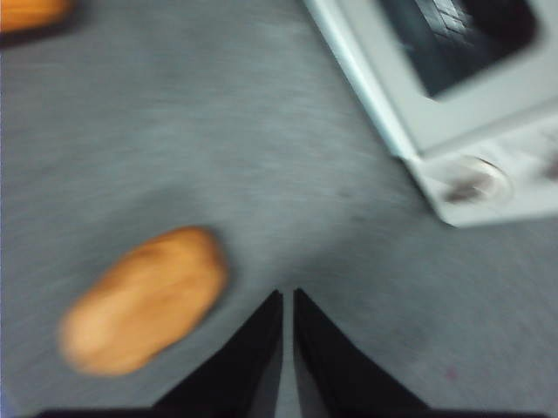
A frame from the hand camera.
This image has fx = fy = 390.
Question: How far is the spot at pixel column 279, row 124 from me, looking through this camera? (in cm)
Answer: approximately 31.2 centimetres

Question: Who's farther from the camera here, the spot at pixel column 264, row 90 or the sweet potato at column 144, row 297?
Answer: the spot at pixel column 264, row 90

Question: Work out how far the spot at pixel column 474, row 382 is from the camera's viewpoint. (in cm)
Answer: approximately 34.5 centimetres

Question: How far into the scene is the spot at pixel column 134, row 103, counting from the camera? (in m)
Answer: approximately 0.273 metres

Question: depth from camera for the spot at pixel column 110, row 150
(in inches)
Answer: approximately 10.4 inches

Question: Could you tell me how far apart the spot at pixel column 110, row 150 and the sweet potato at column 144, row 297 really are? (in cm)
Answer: approximately 10.9 centimetres

